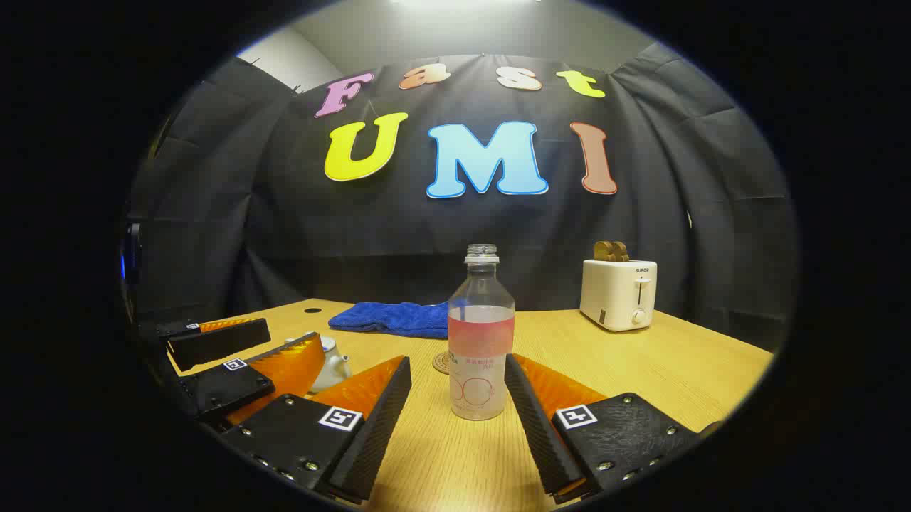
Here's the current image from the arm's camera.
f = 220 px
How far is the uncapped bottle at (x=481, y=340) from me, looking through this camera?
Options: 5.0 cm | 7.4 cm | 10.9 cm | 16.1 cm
16.1 cm
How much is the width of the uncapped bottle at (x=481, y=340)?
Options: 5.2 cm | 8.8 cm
5.2 cm
